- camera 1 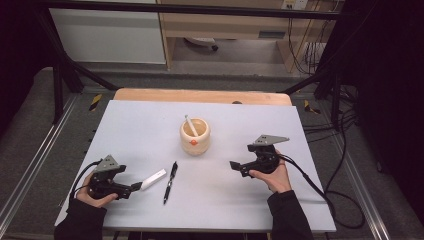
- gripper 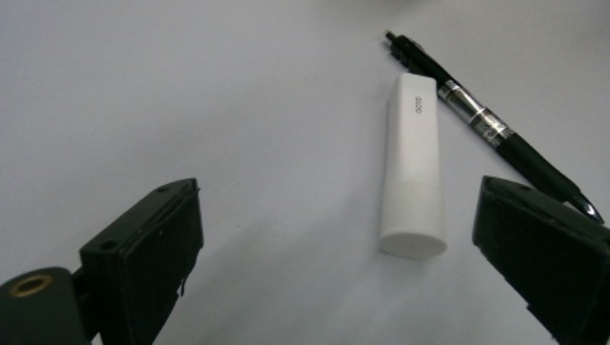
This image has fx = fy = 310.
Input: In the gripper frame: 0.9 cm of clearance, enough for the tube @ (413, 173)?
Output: No.
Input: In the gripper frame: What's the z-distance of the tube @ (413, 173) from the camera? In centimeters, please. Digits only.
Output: 12.5
